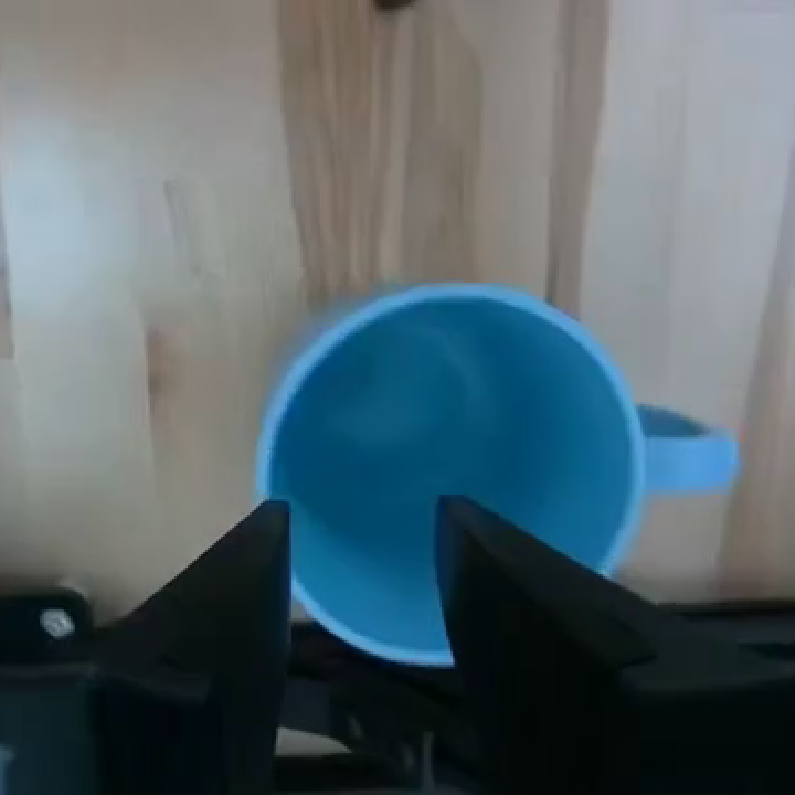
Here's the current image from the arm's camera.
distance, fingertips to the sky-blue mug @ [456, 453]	14.3 cm
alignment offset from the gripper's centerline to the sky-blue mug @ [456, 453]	right 4.5 cm / down 4.4 cm
